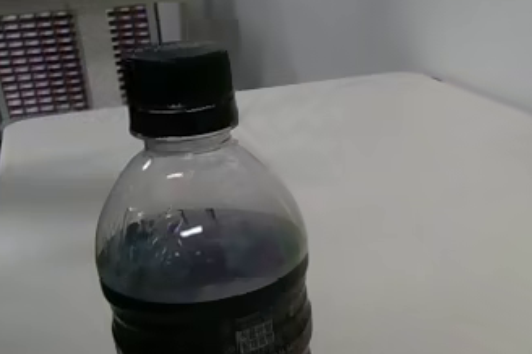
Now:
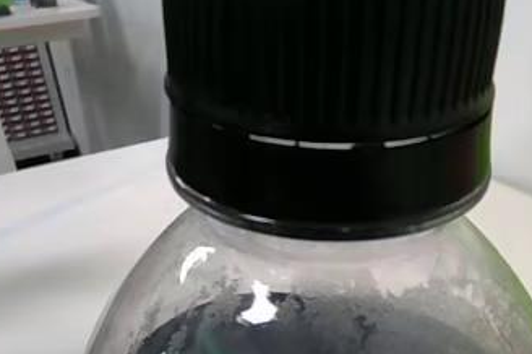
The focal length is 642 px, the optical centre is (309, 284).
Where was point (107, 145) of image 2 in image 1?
hidden
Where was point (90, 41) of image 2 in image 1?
[200, 3]
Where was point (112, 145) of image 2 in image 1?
hidden
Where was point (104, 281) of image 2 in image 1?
hidden
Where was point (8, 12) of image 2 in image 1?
out of view
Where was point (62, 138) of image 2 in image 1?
hidden
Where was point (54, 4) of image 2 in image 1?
out of view
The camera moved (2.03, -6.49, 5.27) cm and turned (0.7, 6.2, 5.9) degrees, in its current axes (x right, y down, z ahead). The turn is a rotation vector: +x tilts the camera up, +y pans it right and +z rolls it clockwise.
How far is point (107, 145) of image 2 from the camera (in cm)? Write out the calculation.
Match in image 1: hidden, so can't triangulate
Depth ≈ 241.9 cm
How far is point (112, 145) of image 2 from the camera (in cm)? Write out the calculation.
Match in image 1: hidden, so can't triangulate
Depth ≈ 232.9 cm
